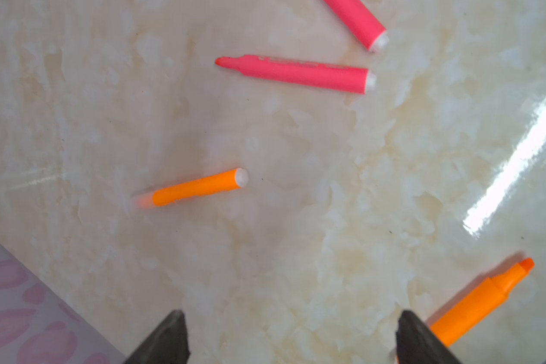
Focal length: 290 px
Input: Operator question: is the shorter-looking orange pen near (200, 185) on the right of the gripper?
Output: nope
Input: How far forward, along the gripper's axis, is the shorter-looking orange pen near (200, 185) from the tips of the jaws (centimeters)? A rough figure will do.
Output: 15 cm
